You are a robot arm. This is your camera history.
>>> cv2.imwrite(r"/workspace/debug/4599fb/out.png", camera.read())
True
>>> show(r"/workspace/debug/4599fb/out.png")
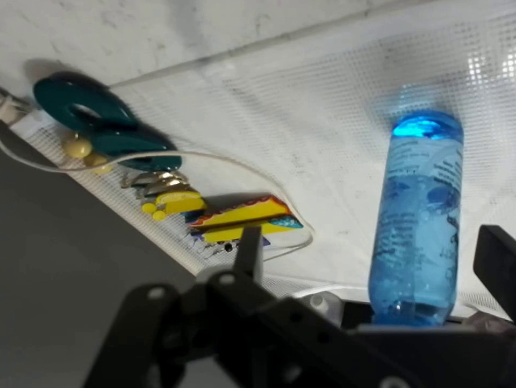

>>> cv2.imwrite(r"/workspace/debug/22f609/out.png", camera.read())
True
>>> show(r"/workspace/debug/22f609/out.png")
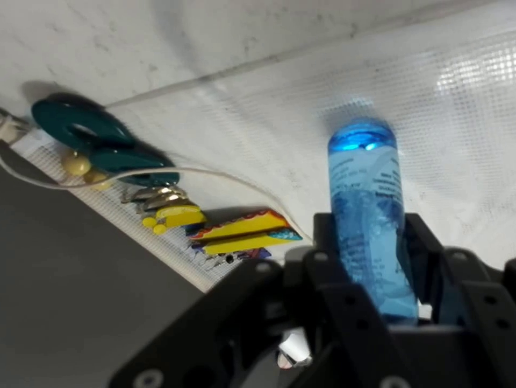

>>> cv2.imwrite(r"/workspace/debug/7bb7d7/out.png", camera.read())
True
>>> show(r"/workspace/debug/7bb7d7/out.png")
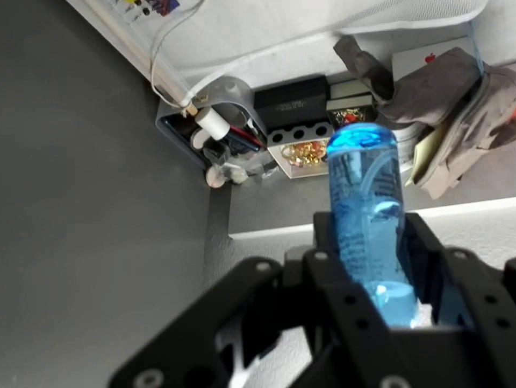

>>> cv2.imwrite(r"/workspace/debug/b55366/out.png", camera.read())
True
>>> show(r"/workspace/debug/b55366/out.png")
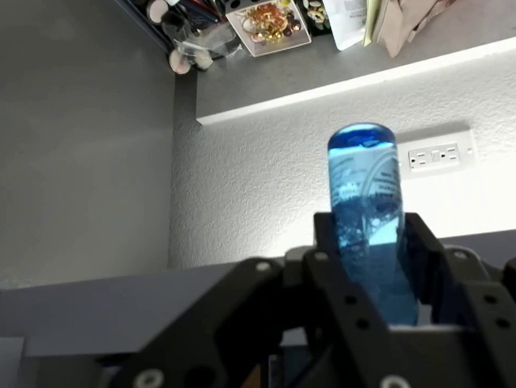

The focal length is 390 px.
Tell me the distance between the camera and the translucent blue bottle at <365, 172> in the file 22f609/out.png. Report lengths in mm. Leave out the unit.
148
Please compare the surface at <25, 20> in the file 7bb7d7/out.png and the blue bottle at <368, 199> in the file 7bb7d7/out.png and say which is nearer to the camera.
blue bottle at <368, 199> in the file 7bb7d7/out.png
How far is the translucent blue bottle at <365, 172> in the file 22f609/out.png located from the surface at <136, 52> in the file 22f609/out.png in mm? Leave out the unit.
110
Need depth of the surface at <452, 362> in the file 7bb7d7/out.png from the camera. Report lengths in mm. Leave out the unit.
82
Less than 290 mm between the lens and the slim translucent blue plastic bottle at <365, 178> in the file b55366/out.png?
yep
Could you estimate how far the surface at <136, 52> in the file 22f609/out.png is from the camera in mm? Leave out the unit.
175
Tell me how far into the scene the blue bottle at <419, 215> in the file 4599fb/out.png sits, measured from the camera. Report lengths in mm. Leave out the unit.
143
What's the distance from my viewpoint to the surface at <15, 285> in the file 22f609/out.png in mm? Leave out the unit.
332
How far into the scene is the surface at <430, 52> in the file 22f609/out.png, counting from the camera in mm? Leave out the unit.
129
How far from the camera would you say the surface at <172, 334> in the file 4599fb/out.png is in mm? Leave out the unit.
105
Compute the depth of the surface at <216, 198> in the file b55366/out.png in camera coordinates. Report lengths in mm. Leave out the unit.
675
